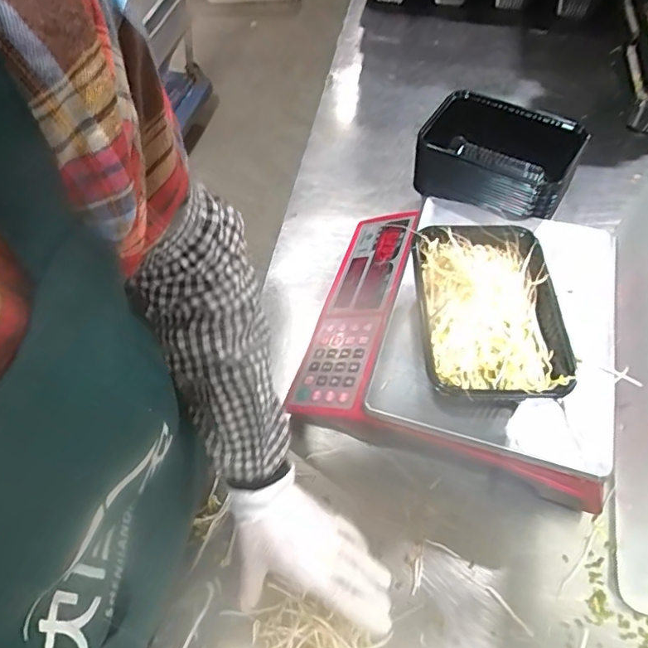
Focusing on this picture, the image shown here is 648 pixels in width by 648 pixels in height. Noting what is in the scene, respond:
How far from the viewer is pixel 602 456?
440 mm

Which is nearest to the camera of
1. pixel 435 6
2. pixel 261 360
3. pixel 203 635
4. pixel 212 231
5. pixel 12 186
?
pixel 12 186

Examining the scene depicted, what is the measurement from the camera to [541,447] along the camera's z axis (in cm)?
44.8

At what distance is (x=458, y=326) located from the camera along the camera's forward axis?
0.449 m

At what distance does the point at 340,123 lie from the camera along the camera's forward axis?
0.893 metres

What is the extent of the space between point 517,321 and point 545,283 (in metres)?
0.058

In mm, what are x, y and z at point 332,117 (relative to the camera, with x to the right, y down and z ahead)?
(15, -371, 911)

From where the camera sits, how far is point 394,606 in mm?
479

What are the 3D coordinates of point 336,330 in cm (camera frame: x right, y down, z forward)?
(1.5, 0.7, 58.4)

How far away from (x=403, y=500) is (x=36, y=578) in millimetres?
375

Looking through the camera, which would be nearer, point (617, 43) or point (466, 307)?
point (466, 307)

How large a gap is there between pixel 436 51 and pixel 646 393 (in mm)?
788

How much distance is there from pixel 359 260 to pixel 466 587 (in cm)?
38.5

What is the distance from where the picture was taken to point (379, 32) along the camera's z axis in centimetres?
113.7

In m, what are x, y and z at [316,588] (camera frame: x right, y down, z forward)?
(-0.006, 0.229, 0.437)

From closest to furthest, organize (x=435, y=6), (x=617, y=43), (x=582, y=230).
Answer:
(x=582, y=230) → (x=617, y=43) → (x=435, y=6)

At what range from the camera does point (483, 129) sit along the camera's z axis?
0.692 m

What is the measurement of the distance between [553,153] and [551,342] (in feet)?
1.054

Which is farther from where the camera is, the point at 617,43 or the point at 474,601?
the point at 617,43

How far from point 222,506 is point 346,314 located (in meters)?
0.254

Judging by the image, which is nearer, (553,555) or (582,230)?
(553,555)

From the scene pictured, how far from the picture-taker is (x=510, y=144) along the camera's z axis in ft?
2.245

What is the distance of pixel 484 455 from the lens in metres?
0.466
